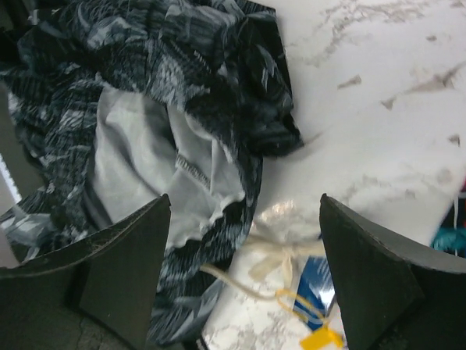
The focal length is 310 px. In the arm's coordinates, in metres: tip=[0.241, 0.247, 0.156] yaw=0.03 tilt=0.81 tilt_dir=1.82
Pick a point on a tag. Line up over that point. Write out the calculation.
Tag: at (323, 337)
Going straight down, the gripper lands at: (279, 173)
Offset right in the picture ≈ 0.043 m
Offset up in the picture ≈ -0.159 m
Picture right, in the arm's axes = (cos(yaw), sin(yaw)) = (cos(0.03), sin(0.03)) = (1.000, 0.030)
Picture up, in the arm's axes = (-sin(yaw), cos(yaw)) = (-0.030, 1.000)
Move = offset right × picture right + offset up × picture up = 0.043 × (1.000, 0.030) + (-0.159) × (-0.030, 1.000) = (0.048, -0.158) m
Target = tip + move = (0.241, 0.247) + (0.048, -0.158) = (0.289, 0.089) m
Distance to move = √(0.048² + (-0.158)²) = 0.165 m
Lined up to begin with (within 0.02 m)? 0.165 ≥ 0.02, so no
